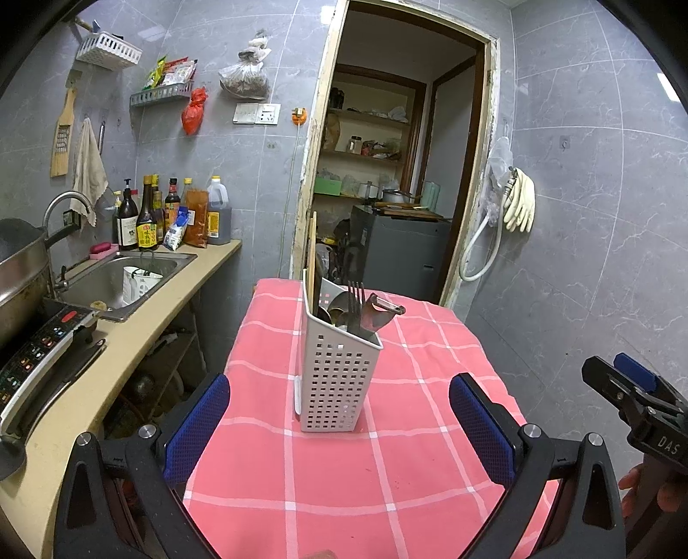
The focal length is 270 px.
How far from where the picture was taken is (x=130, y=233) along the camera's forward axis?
68.9 cm

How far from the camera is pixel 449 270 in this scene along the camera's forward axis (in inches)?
44.82

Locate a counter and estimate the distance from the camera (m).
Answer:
(129,344), 0.339 m

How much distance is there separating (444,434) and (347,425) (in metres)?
0.139

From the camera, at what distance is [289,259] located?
102.1 cm

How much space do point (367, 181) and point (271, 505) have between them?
90.61 inches

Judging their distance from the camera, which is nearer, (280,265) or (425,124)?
(280,265)

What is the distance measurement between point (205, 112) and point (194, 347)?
0.972 metres

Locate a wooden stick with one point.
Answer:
(311, 258)

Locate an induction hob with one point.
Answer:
(35,348)

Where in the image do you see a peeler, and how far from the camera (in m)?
[385, 312], 0.250 m

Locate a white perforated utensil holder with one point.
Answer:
[333, 379]

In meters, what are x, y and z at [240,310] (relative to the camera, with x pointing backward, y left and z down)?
(-1.081, 0.427, 0.049)

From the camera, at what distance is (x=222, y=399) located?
0.097m

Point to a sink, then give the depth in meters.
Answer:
(116, 280), 0.650 meters

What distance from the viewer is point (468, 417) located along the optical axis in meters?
0.086

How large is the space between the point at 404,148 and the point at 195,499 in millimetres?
2416

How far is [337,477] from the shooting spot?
236mm

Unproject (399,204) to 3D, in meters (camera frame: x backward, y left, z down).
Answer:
(-1.548, -0.370, -0.588)

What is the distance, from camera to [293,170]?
874 millimetres

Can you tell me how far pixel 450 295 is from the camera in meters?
1.149

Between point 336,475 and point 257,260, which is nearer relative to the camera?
point 336,475

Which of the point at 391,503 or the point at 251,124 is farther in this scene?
the point at 251,124
